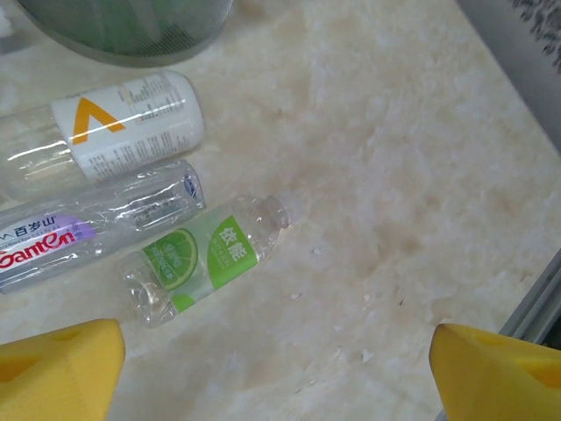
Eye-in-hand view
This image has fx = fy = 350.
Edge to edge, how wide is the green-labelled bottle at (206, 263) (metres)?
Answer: 0.056 metres.
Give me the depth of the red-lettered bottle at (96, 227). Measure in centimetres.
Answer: 24.3 centimetres.
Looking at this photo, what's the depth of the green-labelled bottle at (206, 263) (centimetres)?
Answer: 25.8 centimetres.
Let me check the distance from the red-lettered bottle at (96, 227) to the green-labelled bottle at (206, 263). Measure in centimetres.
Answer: 8.1 centimetres.
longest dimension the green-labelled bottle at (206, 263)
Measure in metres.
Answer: 0.146 metres.
